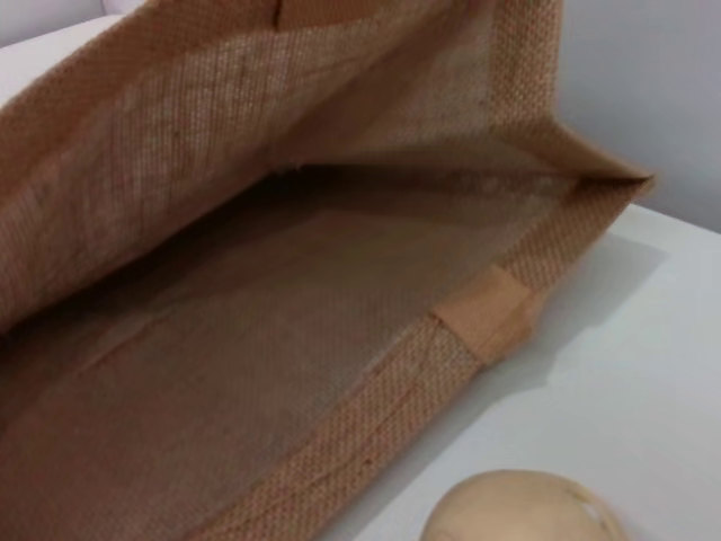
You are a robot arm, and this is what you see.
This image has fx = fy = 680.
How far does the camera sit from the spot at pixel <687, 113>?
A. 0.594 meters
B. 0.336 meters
B.
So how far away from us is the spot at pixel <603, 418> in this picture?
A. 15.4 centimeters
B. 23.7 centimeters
B.
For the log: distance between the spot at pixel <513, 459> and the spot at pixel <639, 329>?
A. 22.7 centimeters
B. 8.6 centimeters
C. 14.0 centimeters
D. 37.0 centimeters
B.
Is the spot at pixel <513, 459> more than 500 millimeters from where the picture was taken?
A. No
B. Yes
A.
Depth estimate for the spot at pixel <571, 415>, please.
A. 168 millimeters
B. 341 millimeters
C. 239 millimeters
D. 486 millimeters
C.
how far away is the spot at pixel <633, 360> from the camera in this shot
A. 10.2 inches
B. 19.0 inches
A.
